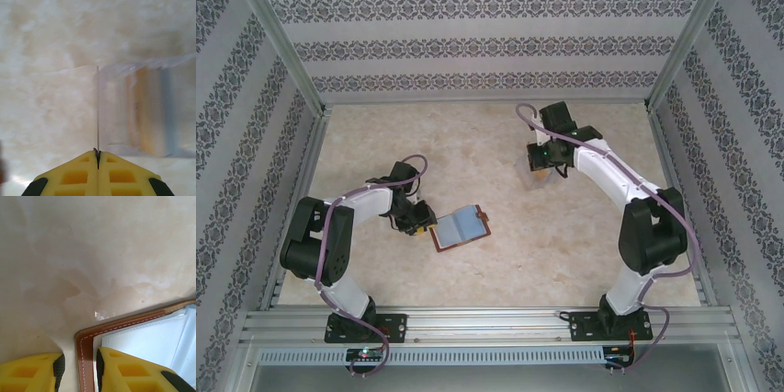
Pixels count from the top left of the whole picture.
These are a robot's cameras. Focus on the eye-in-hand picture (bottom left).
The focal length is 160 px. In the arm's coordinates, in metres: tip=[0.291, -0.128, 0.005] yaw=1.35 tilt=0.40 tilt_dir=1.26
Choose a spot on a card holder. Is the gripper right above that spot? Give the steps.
Card holder: at (141, 336)
Going straight down, the gripper lands at: (78, 353)
Gap right in the image ≈ 0.042 m
Gap up in the image ≈ 0.003 m
Image right, in the arm's axes = (cos(yaw), sin(yaw)) = (cos(1.35), sin(1.35)) = (0.219, 0.976)
Image up, in the arm's axes = (-sin(yaw), cos(yaw)) = (-0.976, 0.219)
Move = gap right * image right + gap up * image up = 0.042 * (0.219, 0.976) + 0.003 * (-0.976, 0.219) = (0.006, 0.042) m
New position = tip + move = (0.291, -0.128) + (0.006, 0.042) = (0.297, -0.086) m
Distance to move = sqrt(0.006^2 + 0.042^2) = 0.042 m
Lined up (within 0.02 m)? 0.042 >= 0.02, so no
